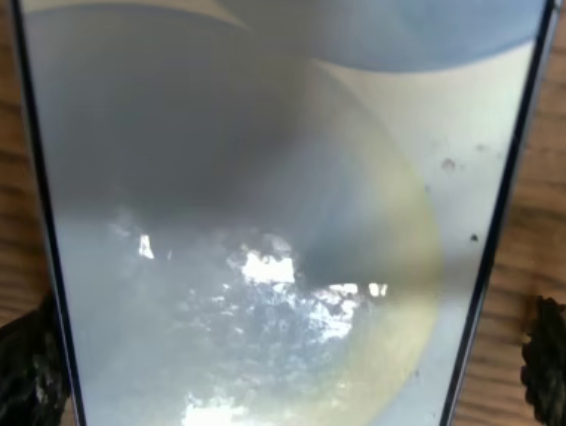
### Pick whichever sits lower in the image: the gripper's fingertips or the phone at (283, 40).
the gripper's fingertips

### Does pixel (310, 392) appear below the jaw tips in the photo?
yes

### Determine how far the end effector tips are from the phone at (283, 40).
approximately 5.7 centimeters

